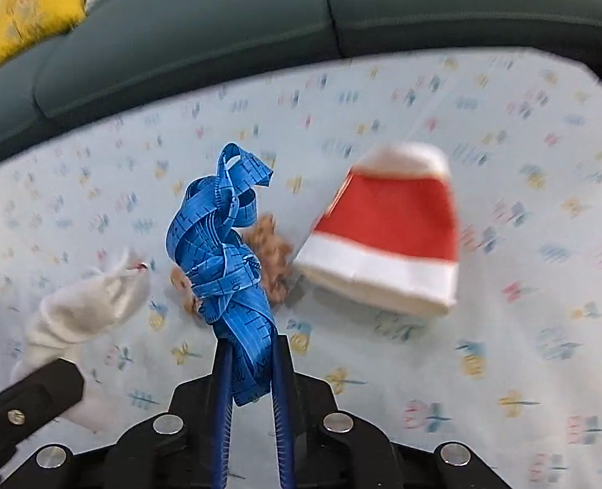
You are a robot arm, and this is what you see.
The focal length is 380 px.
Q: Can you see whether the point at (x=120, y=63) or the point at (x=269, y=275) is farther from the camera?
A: That's the point at (x=120, y=63).
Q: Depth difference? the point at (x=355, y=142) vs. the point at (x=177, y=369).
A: My estimate is 5.9 centimetres.
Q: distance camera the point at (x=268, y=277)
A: That's 21.8 centimetres.
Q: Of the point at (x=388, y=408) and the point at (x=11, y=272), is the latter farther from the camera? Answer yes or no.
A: Yes.
